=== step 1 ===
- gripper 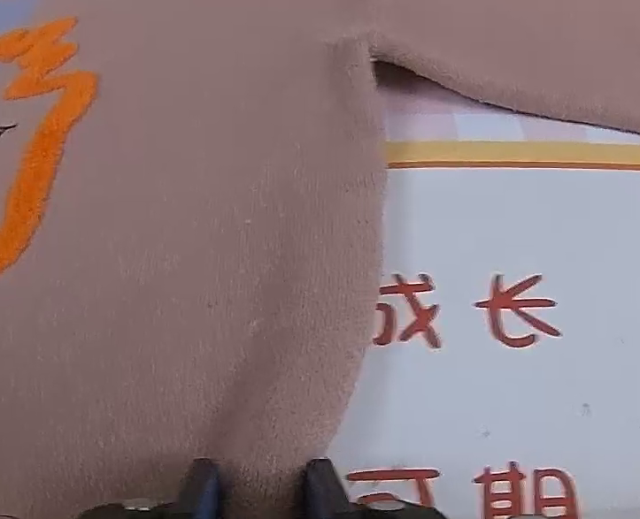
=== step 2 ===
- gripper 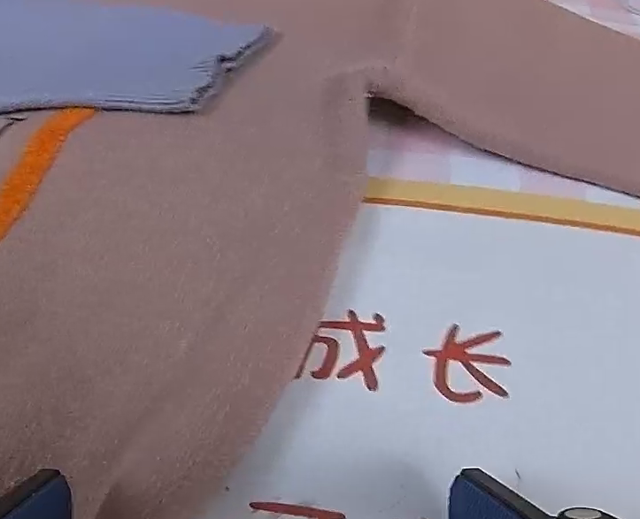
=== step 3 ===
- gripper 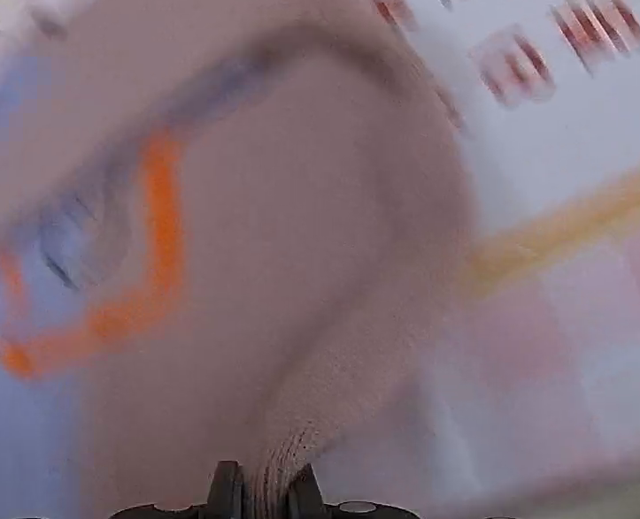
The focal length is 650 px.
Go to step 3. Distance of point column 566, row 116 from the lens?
Point column 566, row 116 sits about 214 mm away.

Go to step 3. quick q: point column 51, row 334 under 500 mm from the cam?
yes

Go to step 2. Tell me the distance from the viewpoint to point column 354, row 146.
Looks like 237 mm.

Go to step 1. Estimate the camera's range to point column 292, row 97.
The depth is 252 mm.

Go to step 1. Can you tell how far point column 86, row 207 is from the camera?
Around 227 mm.

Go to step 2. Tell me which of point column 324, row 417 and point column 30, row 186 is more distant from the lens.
The farther one is point column 30, row 186.

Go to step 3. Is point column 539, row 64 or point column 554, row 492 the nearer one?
Point column 554, row 492 is nearer.

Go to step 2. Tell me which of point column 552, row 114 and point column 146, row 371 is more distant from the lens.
Point column 552, row 114.

